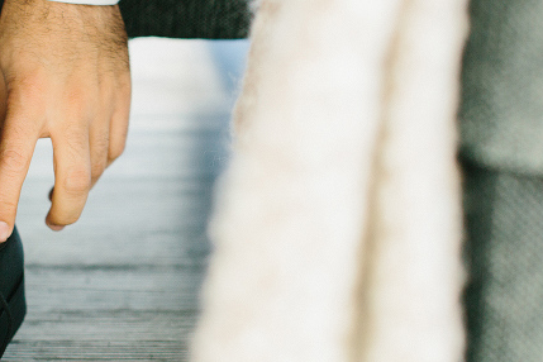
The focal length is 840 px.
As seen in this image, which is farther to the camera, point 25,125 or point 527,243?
point 25,125

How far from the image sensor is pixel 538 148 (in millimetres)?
281

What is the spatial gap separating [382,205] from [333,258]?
0.02m

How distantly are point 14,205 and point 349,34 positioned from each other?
1.20 feet

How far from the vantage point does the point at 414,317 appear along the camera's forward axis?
10.9 inches

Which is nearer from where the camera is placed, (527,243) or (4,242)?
(527,243)

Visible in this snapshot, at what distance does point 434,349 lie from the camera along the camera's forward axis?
0.28 metres

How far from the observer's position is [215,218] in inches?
11.7

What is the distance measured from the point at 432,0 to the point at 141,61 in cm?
149

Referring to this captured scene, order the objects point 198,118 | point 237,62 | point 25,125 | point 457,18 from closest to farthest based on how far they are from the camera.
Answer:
point 457,18, point 25,125, point 198,118, point 237,62

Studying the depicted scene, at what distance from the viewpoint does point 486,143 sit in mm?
286

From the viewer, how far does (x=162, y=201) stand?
94 centimetres

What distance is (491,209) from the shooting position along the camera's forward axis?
0.29 metres

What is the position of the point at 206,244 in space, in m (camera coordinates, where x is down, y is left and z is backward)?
(0.06, 0.06, -0.82)

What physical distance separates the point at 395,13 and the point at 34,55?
0.36 m

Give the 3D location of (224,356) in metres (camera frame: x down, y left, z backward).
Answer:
(0.06, 0.02, -0.29)

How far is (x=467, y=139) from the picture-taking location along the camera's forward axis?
0.96 feet

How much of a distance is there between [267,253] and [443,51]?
83 millimetres

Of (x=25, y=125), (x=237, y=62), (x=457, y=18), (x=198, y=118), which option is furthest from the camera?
(x=237, y=62)

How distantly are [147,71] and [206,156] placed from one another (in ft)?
1.79

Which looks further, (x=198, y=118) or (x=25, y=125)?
(x=198, y=118)

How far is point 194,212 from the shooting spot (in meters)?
0.91

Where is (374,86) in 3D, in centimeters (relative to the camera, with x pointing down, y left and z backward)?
(-3, -3, -26)
